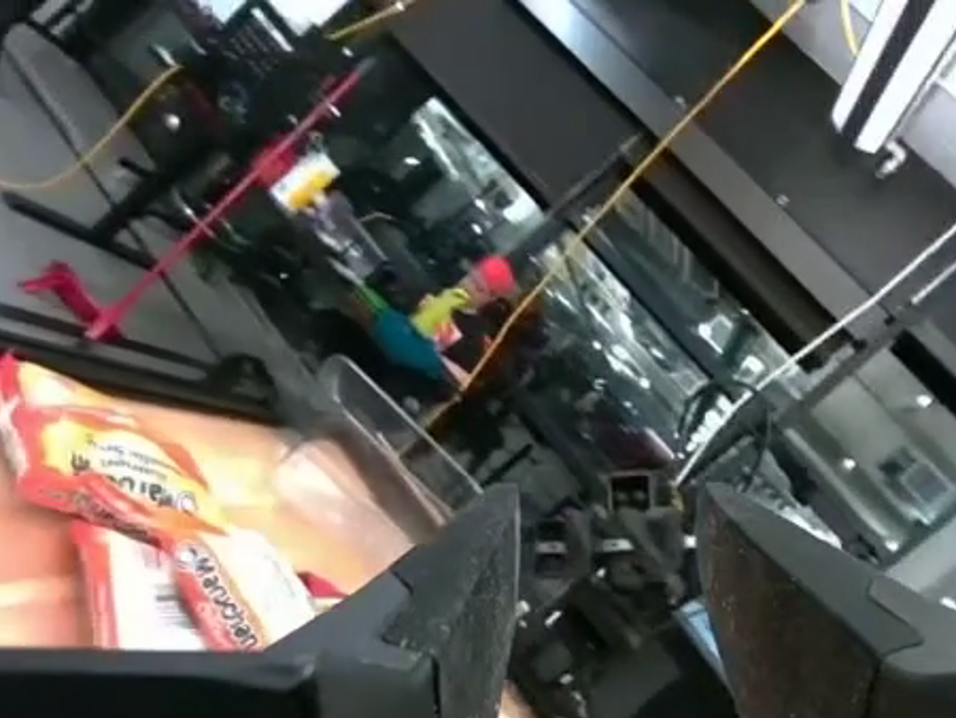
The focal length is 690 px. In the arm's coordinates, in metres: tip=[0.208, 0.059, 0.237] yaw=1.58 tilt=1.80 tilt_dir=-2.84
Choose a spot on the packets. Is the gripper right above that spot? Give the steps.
Packets: at (92, 455)
Spot straight below the gripper: below the picture
Gap right in the picture ≈ -0.154 m
Gap up in the picture ≈ 0.265 m
Picture right, in the arm's axes = (cos(yaw), sin(yaw)) = (cos(1.58), sin(1.58)) = (-0.009, 1.000)
Picture up, in the arm's axes = (-sin(yaw), cos(yaw)) = (-1.000, -0.009)
Move = gap right * picture right + gap up * picture up = -0.154 * (-0.009, 1.000) + 0.265 * (-1.000, -0.009) = (-0.264, -0.156) m
Target = tip + move = (0.208, 0.059) + (-0.264, -0.156) = (-0.056, -0.097) m
Length of the move = sqrt((-0.264)^2 + (-0.156)^2) = 0.307 m
Lined up (within 0.02 m)? 0.307 >= 0.02, so no
